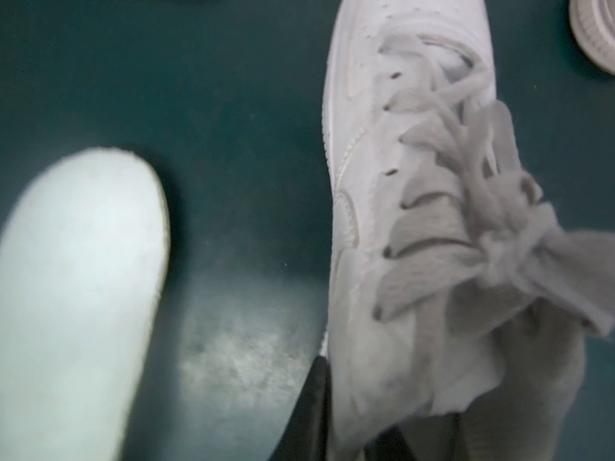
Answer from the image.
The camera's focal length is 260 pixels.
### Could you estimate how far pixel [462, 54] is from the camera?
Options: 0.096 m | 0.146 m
0.096 m

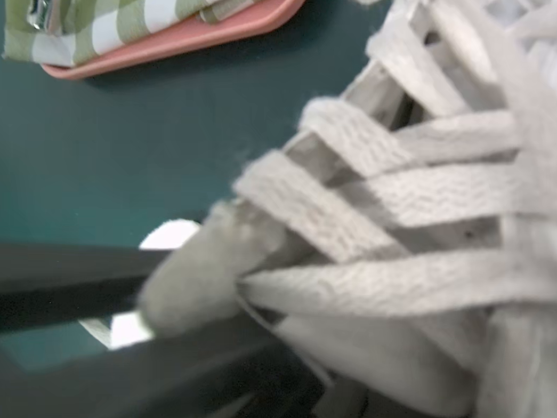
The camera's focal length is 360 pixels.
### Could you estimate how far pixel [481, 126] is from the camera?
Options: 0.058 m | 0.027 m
0.058 m

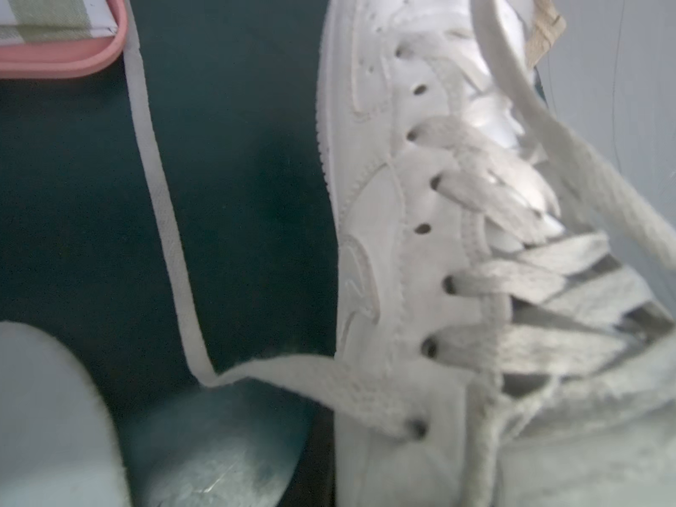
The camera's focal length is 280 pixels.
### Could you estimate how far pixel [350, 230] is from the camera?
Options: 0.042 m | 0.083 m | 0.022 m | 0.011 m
0.083 m

